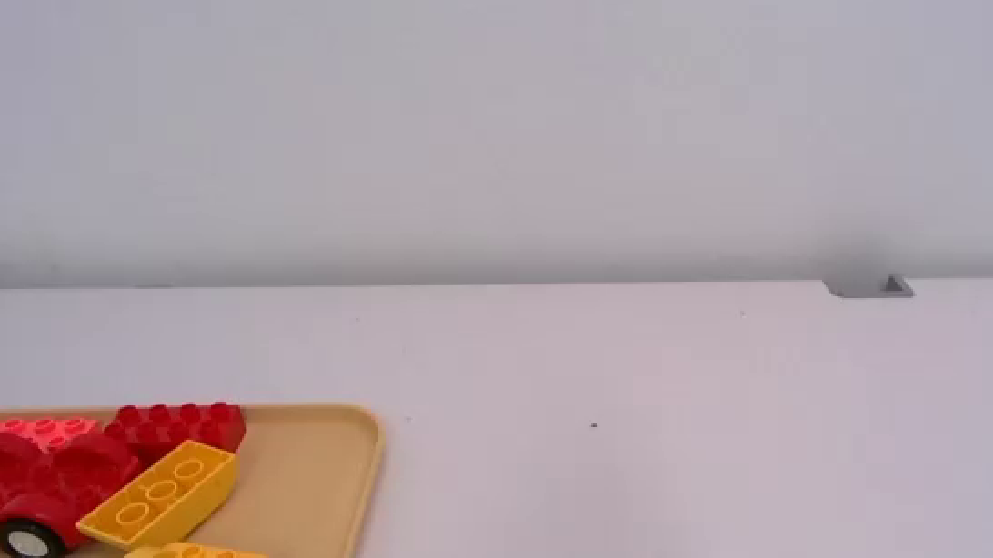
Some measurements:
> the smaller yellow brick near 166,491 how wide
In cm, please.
4 centimetres.
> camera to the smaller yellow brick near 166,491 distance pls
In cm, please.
33 centimetres.
